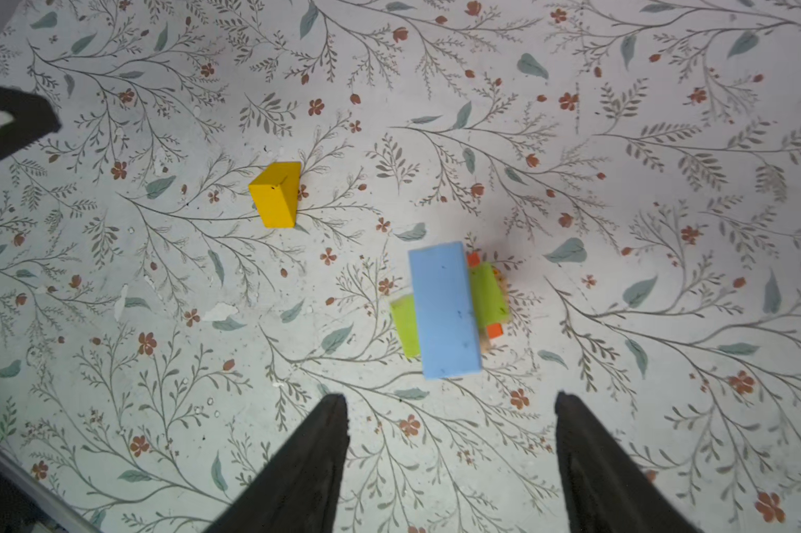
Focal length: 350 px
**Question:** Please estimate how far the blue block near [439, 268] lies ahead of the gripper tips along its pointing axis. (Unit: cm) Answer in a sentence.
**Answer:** Counting only the direction the gripper points, the blue block near [439, 268] is ahead of the jaw tips by 8.7 centimeters.

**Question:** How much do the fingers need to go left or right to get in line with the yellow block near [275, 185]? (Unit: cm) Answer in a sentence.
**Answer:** Lining my fingers up with the yellow block near [275, 185] takes a sideways move of 14.6 centimeters to the left.

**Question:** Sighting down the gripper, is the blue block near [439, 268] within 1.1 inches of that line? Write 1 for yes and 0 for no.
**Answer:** 1

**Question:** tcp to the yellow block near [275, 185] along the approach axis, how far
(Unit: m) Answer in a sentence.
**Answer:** Looking down the gripper's axis, the fingertips are behind the yellow block near [275, 185] by 0.215 meters.

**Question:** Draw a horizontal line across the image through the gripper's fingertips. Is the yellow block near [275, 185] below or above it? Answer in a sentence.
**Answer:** In the image, the yellow block near [275, 185] is above the gripper's fingertips.

